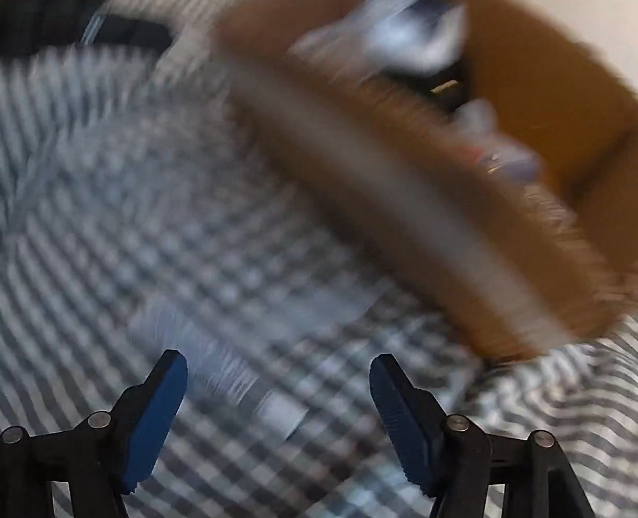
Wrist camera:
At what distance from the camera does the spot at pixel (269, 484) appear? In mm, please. 126 mm
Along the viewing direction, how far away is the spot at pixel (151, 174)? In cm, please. 21.8 cm
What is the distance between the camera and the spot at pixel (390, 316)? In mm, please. 190 mm
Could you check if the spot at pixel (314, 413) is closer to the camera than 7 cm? No
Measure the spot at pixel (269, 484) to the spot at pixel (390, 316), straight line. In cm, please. 11.7 cm
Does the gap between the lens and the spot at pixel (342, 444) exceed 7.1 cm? Yes
